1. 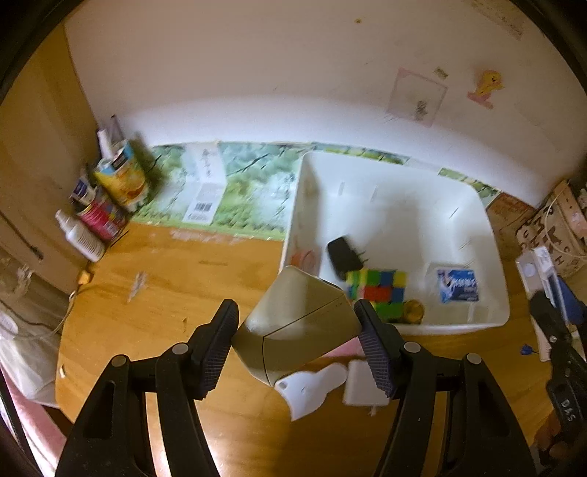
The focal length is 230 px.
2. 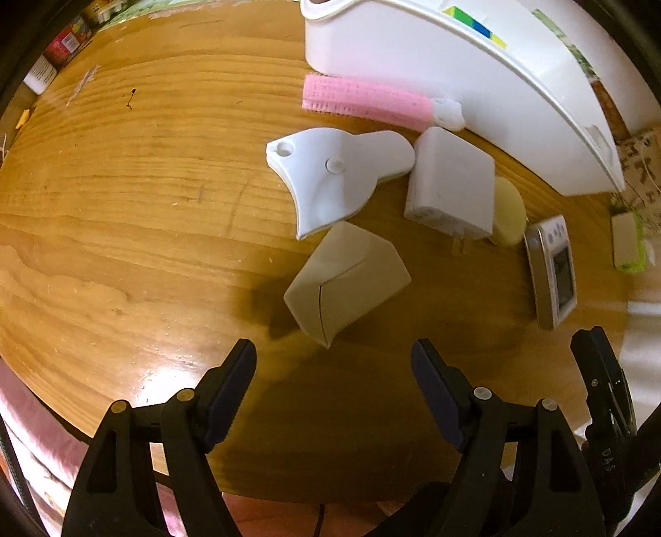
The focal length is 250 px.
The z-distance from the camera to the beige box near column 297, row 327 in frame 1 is 9.7 centimeters.
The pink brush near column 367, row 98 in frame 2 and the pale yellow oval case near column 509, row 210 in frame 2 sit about 12.4 centimeters from each other.
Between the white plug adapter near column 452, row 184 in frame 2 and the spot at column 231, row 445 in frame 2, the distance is 20.7 centimeters.
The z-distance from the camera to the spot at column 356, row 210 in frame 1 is 36.5 centimeters.
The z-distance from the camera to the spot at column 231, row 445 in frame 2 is 12.9 centimeters.
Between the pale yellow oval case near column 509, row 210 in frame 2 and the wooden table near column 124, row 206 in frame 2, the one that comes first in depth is the wooden table.
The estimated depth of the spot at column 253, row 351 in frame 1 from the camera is 9.8 centimeters.
